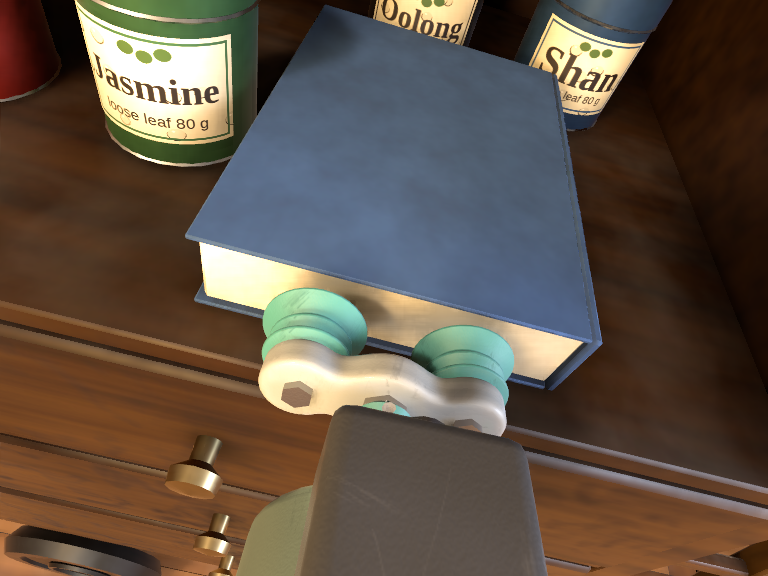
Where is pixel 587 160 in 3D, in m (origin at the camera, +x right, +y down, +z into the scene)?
(0.126, -0.079, 0.300)

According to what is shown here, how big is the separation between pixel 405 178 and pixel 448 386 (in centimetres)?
9.1

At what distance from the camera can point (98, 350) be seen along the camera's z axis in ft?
0.57

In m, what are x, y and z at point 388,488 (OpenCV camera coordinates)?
(0.001, 0.027, 0.065)

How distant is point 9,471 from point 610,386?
370 millimetres

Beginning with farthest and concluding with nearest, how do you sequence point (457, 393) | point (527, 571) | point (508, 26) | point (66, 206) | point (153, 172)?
point (508, 26) → point (153, 172) → point (66, 206) → point (457, 393) → point (527, 571)

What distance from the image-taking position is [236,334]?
0.569 ft

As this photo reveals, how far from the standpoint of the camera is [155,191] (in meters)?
0.21

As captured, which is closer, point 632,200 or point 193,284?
point 193,284

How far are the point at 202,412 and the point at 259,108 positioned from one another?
0.16 metres

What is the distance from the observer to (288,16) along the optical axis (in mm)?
331

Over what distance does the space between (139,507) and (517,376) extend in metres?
0.30

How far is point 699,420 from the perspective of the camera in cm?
19.5

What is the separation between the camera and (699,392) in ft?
0.67

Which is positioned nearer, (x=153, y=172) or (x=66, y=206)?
(x=66, y=206)

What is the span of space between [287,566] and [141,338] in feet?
0.37

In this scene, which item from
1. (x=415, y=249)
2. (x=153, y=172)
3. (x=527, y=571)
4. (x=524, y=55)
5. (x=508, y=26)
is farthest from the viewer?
(x=508, y=26)

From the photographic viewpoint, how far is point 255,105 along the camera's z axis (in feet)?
0.76

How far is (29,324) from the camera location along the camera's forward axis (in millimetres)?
169

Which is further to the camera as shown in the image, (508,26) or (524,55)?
(508,26)

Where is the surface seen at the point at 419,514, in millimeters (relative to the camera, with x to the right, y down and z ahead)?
(5, 30, 64)

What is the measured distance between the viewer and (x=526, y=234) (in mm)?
186

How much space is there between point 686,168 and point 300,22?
27.2 cm
